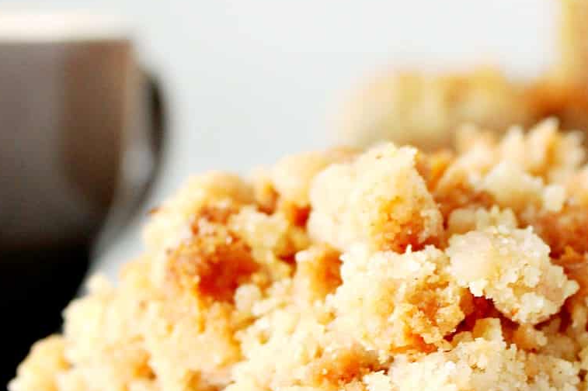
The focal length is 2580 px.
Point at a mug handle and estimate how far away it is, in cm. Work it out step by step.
Location: (152, 167)
Edge pixels: (102, 251), (158, 80)
Apparent size = sqrt((158 - 102)^2 + (251 - 80)^2) = 180 px
True size ≈ 3.2 cm
Depth = focal length * true size / apparent size = 2580 * 3.2 / 180 = 45.9 cm
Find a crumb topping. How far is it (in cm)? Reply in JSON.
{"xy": [386, 351], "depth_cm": 25.3}
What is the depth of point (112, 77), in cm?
41.9
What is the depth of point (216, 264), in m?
0.271
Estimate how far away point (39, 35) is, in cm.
40.9
